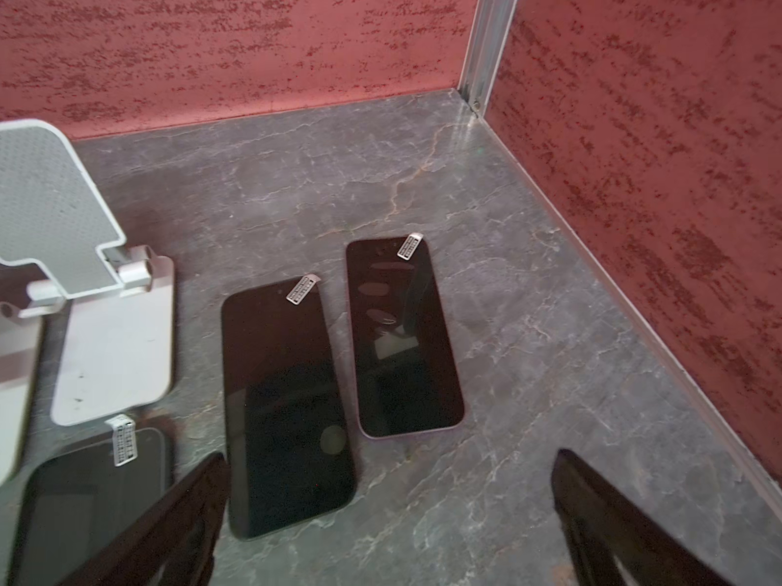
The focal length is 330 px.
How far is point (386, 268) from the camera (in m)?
0.268
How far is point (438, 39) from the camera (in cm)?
41.7
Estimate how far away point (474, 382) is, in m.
0.232
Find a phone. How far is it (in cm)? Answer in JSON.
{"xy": [405, 366], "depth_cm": 22.8}
